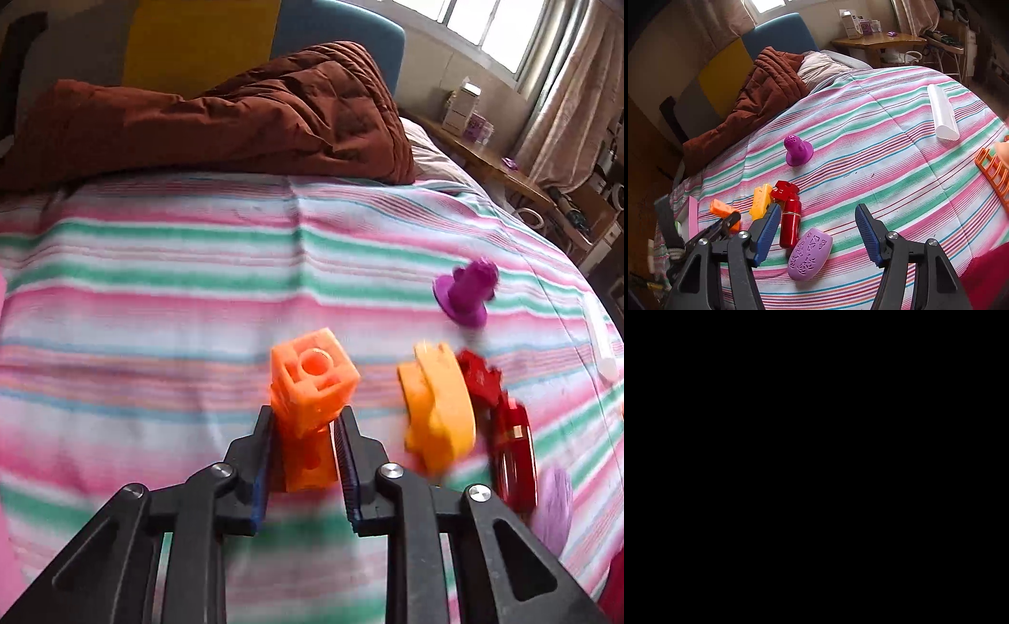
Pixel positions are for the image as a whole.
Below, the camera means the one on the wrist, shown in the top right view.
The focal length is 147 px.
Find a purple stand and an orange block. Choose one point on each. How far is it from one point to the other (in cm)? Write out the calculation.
Purple stand: pixel (798, 150), depth ≈ 24.8 cm
Orange block: pixel (721, 210), depth ≈ 20.1 cm
Difference across the image ≈ 16.5 cm
Depth difference = 24.8 − 20.1 = 4.7 cm
Straight-line distance = √(difference across the image² + depth difference²) = √(16.5² + 4.7²) = 17.2 cm
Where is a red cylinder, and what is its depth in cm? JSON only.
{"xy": [791, 222], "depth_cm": 18.0}
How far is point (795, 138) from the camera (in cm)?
23.9
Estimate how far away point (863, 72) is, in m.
0.355
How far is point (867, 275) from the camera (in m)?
0.128
